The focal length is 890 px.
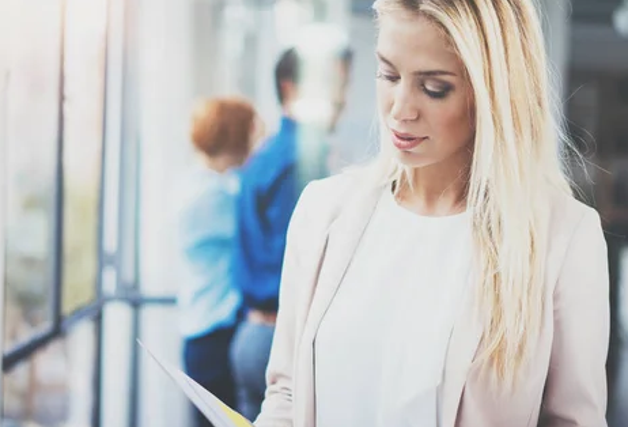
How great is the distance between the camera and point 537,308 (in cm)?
150

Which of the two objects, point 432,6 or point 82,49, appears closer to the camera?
point 432,6

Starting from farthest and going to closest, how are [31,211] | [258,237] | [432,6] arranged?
[31,211]
[258,237]
[432,6]

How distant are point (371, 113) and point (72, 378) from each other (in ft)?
3.80

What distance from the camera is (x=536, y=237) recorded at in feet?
4.93

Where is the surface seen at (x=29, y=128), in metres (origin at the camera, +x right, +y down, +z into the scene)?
(-0.85, -0.25, 2.71)

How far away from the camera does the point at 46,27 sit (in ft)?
7.19

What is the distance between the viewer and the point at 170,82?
245cm

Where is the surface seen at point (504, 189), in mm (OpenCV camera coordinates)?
(325, -41, 1512)

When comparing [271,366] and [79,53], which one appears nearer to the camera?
[271,366]

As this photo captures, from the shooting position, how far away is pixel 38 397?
237 centimetres

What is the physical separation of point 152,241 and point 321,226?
83 centimetres

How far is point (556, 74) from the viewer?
5.79ft

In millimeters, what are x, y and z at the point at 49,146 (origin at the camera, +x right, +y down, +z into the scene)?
(-807, -205, 2760)

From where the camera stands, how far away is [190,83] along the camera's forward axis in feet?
8.23

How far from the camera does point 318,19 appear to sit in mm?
2893

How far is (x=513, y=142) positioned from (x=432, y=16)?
9.7 inches

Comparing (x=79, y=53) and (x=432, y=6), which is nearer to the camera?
(x=432, y=6)

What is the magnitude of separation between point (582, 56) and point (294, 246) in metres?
7.12

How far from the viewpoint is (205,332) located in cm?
226

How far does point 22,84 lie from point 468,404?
61.4 inches

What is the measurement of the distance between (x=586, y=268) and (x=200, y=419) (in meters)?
1.28

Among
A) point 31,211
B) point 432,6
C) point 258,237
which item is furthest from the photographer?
point 31,211
